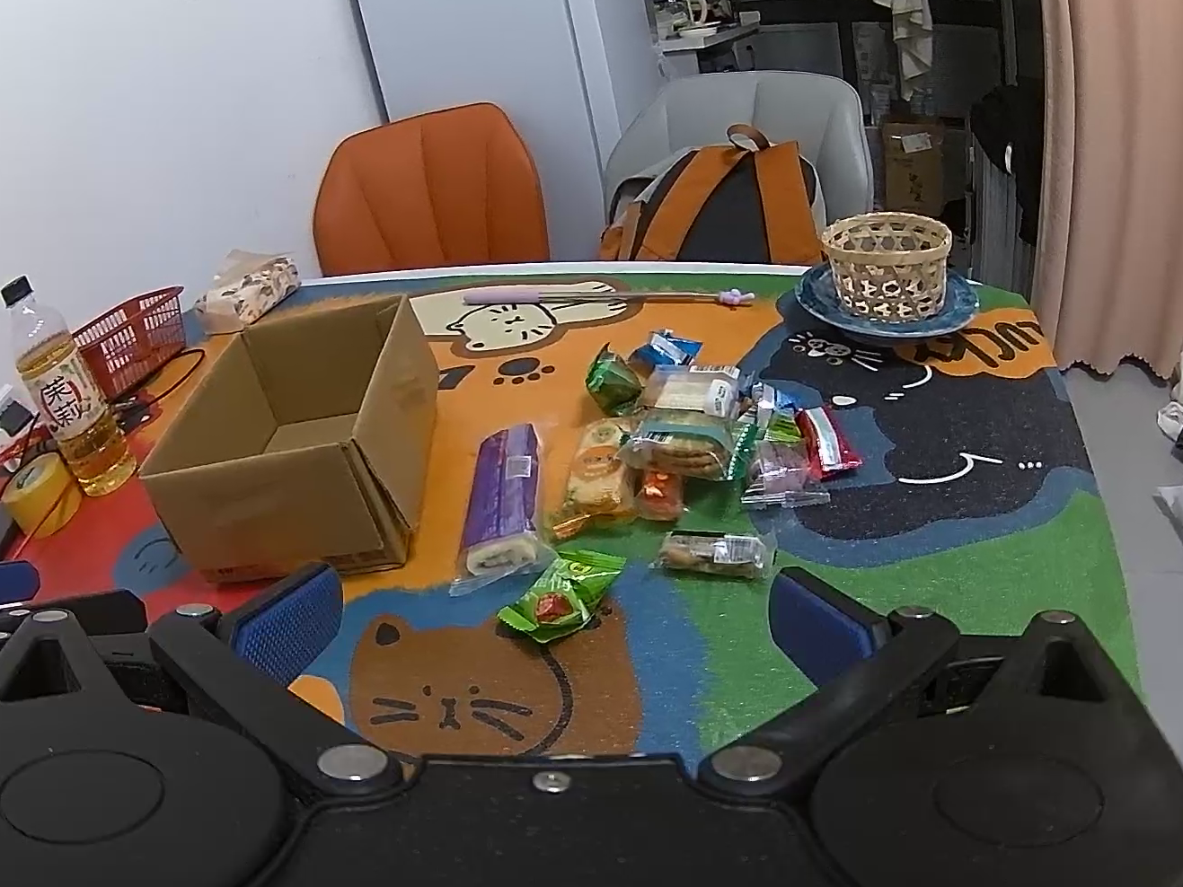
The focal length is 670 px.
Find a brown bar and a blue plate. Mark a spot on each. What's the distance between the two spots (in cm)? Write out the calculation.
Brown bar: at (712, 552), depth ~ 34.3 cm
Blue plate: at (959, 304), depth ~ 48.2 cm
Difference in the image plane ~ 30.3 cm
Depth difference = 48.2 - 34.3 = 13.9 cm
Straight-line distance = sqrt(difference in the image plane**2 + depth difference**2) = sqrt(30.3**2 + 13.9**2) = 33.3 cm
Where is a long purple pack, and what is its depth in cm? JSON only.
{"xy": [503, 497], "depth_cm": 39.7}
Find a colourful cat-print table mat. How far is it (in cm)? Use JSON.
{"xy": [938, 587], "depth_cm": 30.4}
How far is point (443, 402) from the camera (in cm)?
57.0
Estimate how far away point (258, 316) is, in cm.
86.2
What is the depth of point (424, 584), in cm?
39.0
